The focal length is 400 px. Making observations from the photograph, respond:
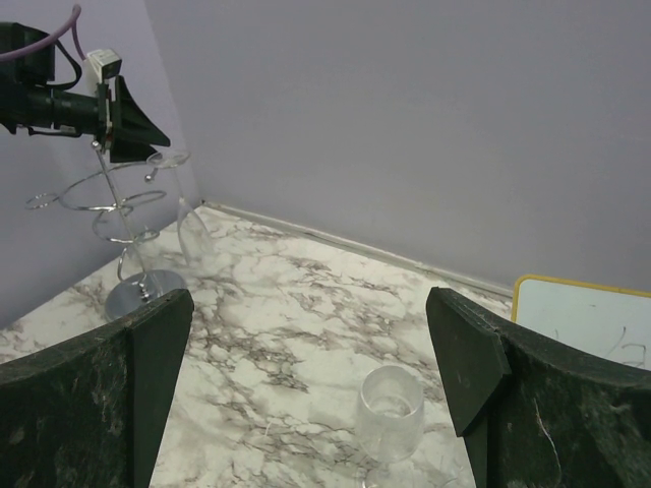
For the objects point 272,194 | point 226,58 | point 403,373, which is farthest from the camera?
point 272,194

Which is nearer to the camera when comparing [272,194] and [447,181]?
[447,181]

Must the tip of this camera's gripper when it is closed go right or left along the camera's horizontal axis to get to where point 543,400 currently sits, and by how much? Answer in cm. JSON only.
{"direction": "right", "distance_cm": 4.6}

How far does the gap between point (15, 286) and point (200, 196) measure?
470mm

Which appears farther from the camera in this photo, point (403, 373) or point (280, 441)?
point (280, 441)

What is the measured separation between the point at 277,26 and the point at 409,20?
245 mm

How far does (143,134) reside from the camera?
60.0 centimetres

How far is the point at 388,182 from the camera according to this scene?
29.76 inches

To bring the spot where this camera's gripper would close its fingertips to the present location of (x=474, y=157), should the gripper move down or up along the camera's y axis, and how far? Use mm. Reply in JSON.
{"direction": "up", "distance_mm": 162}

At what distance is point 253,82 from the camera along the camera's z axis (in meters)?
0.79

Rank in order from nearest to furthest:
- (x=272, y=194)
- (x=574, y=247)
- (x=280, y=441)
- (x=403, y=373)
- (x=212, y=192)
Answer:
(x=403, y=373), (x=280, y=441), (x=574, y=247), (x=272, y=194), (x=212, y=192)

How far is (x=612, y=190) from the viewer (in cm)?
56.7

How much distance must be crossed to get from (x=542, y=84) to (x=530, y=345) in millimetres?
574

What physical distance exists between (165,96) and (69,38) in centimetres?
22.1

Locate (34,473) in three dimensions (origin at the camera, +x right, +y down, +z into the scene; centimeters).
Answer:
(-5.1, 4.0, 6.9)

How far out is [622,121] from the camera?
1.703 ft

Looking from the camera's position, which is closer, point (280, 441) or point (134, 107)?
point (280, 441)

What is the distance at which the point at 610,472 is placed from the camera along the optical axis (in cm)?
6.0

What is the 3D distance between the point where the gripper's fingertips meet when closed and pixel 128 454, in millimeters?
74

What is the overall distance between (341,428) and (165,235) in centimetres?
62.1

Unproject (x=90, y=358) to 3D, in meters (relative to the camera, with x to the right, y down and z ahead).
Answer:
(-0.051, 0.024, 0.085)

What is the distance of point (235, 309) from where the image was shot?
0.72 meters

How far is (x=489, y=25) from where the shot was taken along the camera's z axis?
0.54 metres

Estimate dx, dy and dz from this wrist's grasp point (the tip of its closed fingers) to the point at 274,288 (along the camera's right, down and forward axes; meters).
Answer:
(-0.094, 0.062, 0.611)

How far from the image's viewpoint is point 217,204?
1.04 meters

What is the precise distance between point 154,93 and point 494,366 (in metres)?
0.98

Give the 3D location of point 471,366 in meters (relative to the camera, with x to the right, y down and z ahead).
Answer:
(0.038, 0.032, 0.106)
